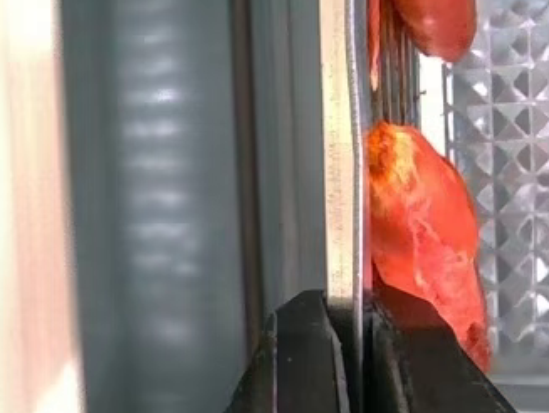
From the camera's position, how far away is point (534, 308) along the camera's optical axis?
287 mm

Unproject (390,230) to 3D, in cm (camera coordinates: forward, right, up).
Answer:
(10.1, 1.8, -0.4)

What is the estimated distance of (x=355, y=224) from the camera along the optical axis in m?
0.08

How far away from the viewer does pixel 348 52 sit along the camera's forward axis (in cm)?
8.6

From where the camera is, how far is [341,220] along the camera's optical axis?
0.280 ft

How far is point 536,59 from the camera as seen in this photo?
0.943 feet

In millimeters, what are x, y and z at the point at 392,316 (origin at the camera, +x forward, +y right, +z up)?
(79, 14, -13)

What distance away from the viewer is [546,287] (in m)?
0.28

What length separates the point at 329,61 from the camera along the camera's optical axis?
0.09 metres

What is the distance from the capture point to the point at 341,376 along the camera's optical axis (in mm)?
71

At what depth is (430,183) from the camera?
0.340 feet

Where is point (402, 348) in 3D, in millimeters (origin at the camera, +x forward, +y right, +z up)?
(73, 14, -16)
